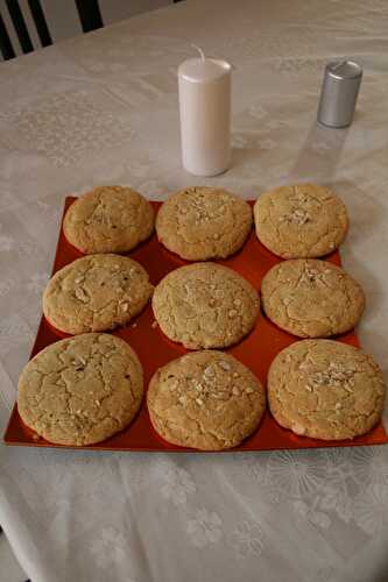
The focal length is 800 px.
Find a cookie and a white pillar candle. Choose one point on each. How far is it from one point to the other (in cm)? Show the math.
Cookie: at (80, 389), depth ≈ 65.6 cm
White pillar candle: at (205, 114), depth ≈ 82.4 cm
Offset in the image plane ≈ 28.3 cm
Depth offset = 82.4 - 65.6 = 16.8 cm
Straight-line distance = √(offset in the image plane² + depth offset²) = √(28.3² + 16.8²) = 32.9 cm
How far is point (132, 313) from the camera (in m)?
0.72
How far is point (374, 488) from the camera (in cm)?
63.9
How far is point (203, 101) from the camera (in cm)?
81.2
